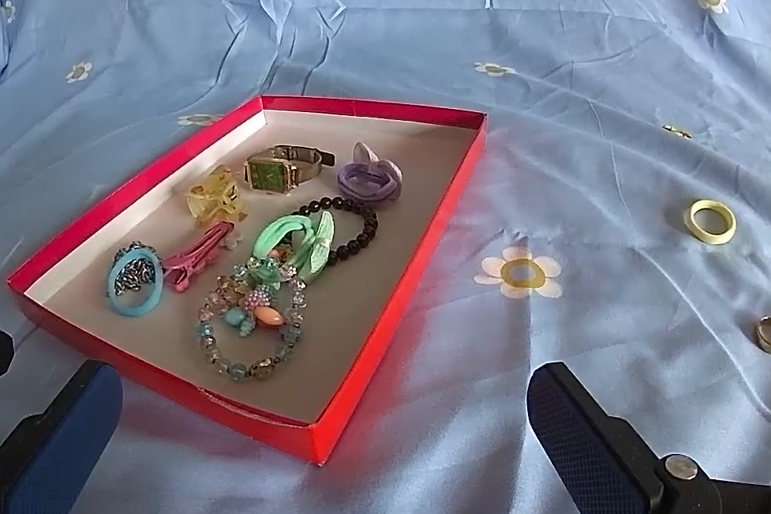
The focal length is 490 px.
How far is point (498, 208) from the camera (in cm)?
29.6
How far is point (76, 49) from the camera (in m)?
0.678
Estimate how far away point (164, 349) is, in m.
0.226
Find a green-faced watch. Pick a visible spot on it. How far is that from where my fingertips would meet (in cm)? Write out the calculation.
Where the fingertips would meet: at (326, 356), depth ≈ 12.9 cm
Green-faced watch: at (274, 170), depth ≈ 33.2 cm
Ahead = object depth − fingertip depth = 33.2 − 12.9 = 20.3 cm
Right of the fingertips ≈ -3.4 cm
Down from the fingertips ≈ -7.2 cm
Distance = √(ahead² + right² + down²) = √(20.3² + (-3.4)² + (-7.2)²) = 21.8 cm
